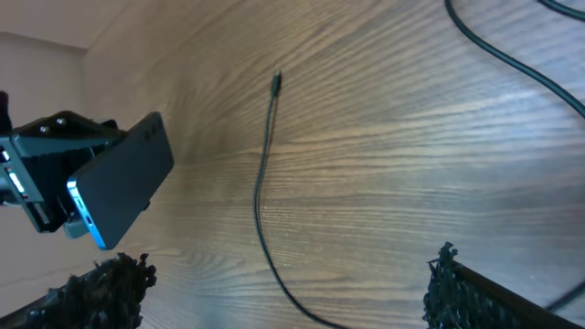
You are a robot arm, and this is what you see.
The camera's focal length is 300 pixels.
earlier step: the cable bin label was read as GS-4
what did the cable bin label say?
GS-4
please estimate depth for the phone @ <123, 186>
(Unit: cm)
around 27.4 centimetres
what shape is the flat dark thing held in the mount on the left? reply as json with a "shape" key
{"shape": "rectangle"}
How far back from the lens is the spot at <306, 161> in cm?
around 36.0 centimetres
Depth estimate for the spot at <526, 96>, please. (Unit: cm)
around 22.2 centimetres
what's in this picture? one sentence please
a wood-grain surface with black cables lying on it, a flat dark device in a black mount on the left, and dark textured gripper tips at the bottom.
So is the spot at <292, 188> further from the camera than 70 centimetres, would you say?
no
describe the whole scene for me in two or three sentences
the camera looks over a brown wood-grain surface with a few black cables lying across it. on the left, a black mount holds a flat dark device near a pale area. two dark, rough-edged gripper tips poke in at the bottom corners.
